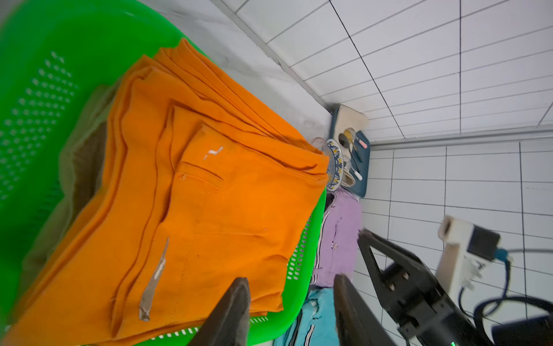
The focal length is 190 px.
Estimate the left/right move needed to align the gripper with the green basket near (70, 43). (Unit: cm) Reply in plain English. In the left-right direction, the green basket near (70, 43) is displaced from the claw by 16.5 cm left.
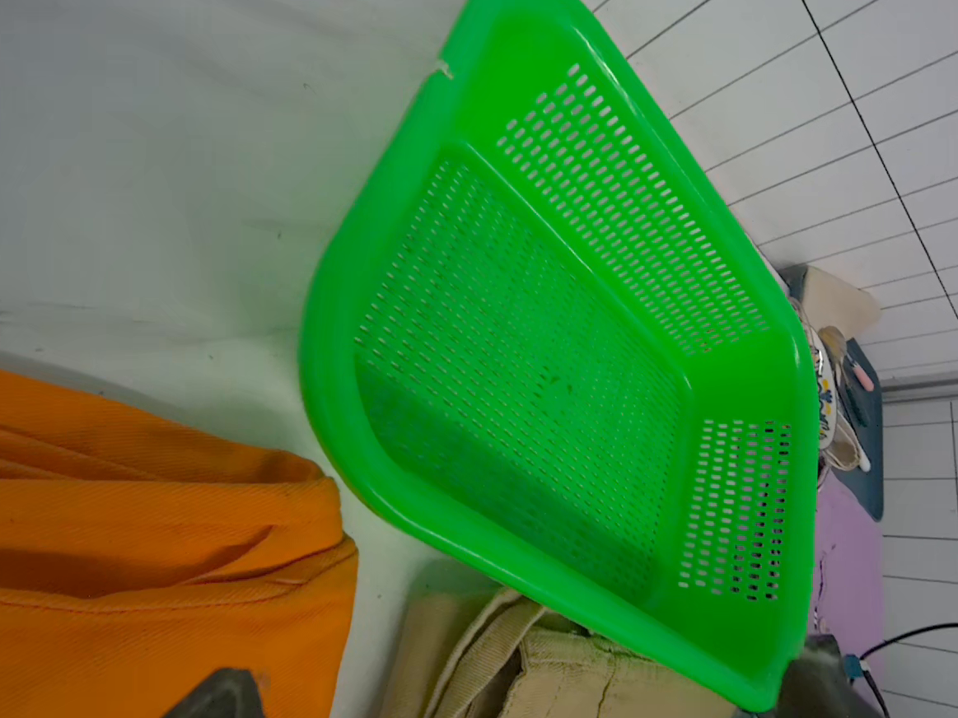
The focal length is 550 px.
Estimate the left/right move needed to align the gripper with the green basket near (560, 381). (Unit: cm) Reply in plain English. In the left-right direction, the green basket near (560, 381) is displaced from the claw by 5.3 cm right.
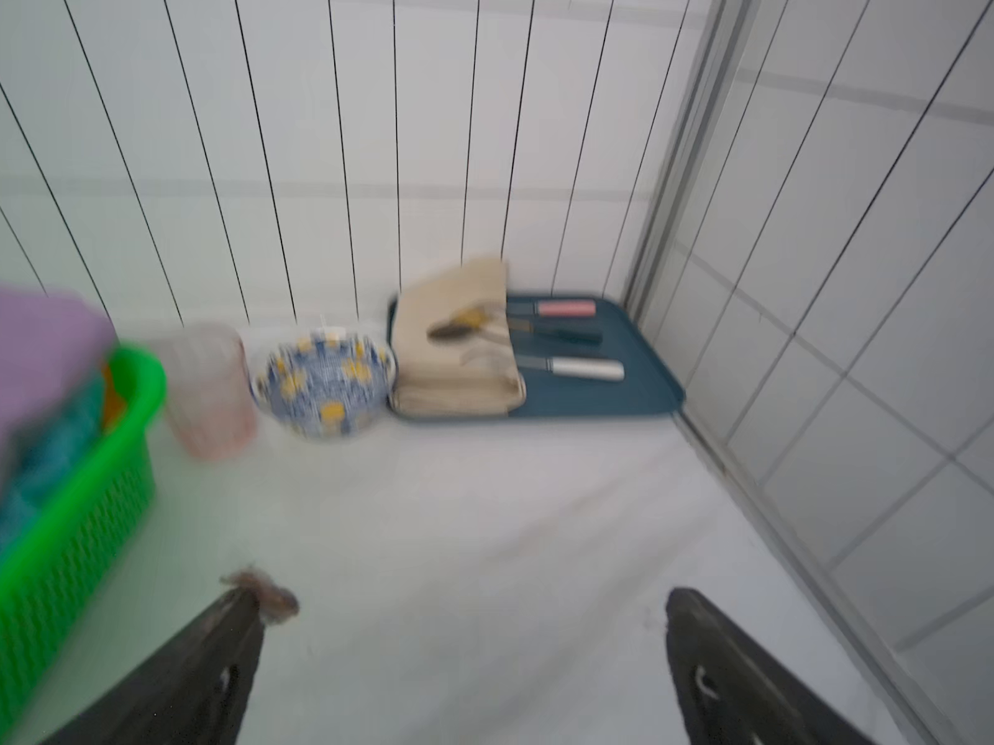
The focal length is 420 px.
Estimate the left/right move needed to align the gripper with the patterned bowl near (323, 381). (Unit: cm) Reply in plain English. In the left-right direction, the patterned bowl near (323, 381) is displaced from the claw by 14.0 cm left.
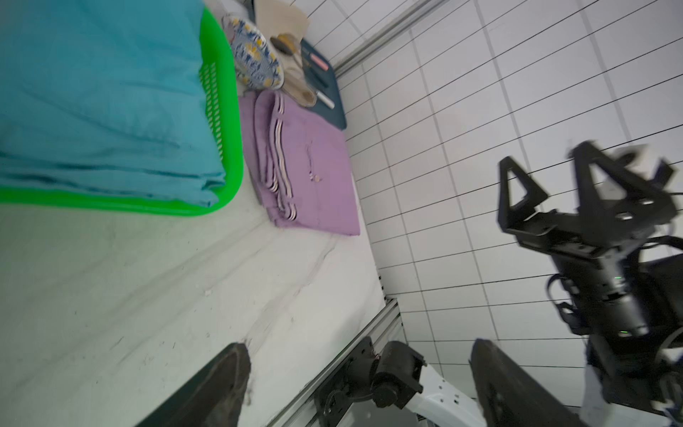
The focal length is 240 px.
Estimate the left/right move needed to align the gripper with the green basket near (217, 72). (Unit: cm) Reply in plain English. In the left-right direction, the green basket near (217, 72) is displaced from the claw by 16.1 cm left.
